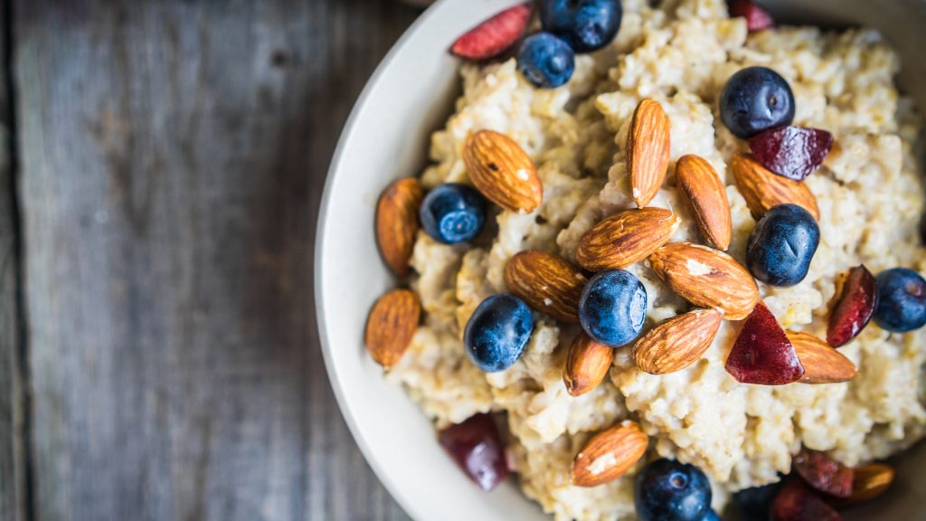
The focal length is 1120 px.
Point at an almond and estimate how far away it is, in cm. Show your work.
Location: (706, 278)
Endpoints: (654, 252), (756, 302)
Apparent size = √((756 − 654)² + (302 − 252)²) = 114 px
Physical size ≈ 2.3 cm
Distance = focal length × physical size / apparent size = 1120 × 2.3 / 114 = 22.6 cm
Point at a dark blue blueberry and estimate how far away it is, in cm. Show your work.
Location: (782, 246)
Endpoints: (766, 283), (800, 207)
Apparent size = √((800 − 766)² + (283 − 207)²) = 83 px
Physical size ≈ 1.7 cm
Distance = focal length × physical size / apparent size = 1120 × 1.7 / 83 = 22.9 cm
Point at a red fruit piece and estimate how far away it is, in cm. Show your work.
Location: (791, 150)
Endpoints: (749, 149), (828, 150)
Apparent size = √((828 − 749)² + (150 − 149)²) = 79 px
Physical size ≈ 1.7 cm
Distance = focal length × physical size / apparent size = 1120 × 1.7 / 79 = 24.1 cm
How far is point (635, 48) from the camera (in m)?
0.251
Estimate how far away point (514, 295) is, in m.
0.238
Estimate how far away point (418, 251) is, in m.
0.254
